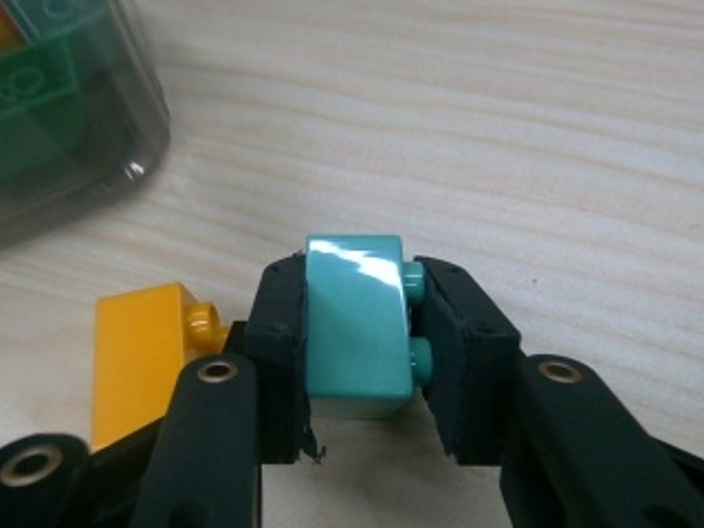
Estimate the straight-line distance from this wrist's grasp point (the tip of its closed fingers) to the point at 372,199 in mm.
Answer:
40

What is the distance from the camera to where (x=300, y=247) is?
5.42 inches

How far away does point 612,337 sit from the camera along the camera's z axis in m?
0.12

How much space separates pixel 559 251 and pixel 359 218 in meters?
0.06

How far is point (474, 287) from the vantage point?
88mm

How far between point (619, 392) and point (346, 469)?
2.62 inches

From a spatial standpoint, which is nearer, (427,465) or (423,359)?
(423,359)

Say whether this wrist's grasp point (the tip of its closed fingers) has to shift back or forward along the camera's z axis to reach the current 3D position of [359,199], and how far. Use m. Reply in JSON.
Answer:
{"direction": "forward", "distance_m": 0.031}

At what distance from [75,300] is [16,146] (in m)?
0.04

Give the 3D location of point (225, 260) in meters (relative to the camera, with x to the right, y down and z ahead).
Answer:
(-0.037, -0.001, 0.137)

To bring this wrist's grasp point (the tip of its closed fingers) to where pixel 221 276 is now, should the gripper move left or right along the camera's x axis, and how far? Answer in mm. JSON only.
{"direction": "left", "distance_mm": 39}

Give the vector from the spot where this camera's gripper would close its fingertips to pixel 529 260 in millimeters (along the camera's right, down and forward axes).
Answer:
(46, -7, 19)

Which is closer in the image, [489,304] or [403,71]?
[489,304]

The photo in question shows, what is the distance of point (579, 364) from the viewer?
0.07m

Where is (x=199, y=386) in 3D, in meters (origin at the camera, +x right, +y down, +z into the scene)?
(-0.021, 0.017, 0.064)

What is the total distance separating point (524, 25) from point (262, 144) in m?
0.10

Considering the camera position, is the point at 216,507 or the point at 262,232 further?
the point at 262,232

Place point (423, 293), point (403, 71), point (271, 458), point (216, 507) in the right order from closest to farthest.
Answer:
point (216, 507) < point (271, 458) < point (423, 293) < point (403, 71)

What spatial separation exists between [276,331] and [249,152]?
0.10 m

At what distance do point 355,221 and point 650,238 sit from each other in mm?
79

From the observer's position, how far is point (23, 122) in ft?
0.38

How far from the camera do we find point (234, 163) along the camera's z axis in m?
0.15

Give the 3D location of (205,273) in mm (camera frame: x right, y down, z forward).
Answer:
(-42, 3, 136)

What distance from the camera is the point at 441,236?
13.7 centimetres

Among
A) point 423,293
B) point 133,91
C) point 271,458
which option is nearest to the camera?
point 271,458

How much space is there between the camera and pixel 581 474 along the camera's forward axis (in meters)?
0.05

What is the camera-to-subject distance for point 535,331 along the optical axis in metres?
0.12
